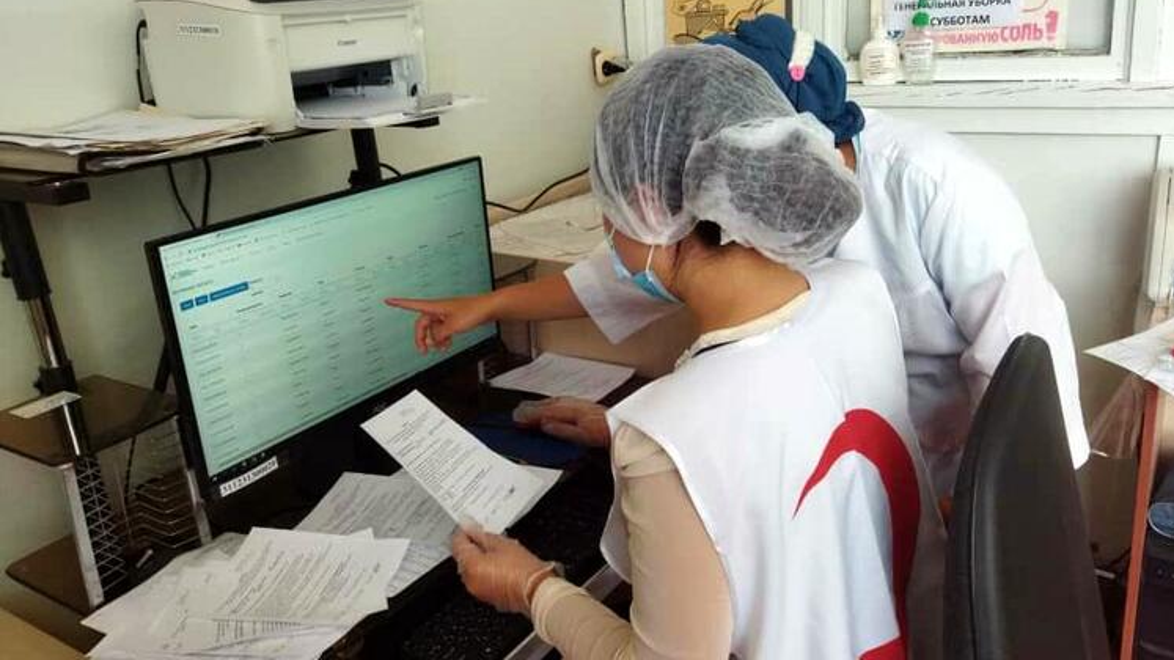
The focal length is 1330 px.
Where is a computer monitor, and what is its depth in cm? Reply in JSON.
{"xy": [313, 313], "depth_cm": 166.2}
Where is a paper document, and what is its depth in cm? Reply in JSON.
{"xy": [299, 579], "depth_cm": 150.2}
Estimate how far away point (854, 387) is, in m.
1.40
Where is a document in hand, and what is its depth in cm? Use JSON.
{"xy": [458, 465], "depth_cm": 164.3}
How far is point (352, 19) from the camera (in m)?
1.72
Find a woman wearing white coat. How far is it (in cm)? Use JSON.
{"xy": [896, 236], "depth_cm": 169.1}
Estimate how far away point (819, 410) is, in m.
1.34
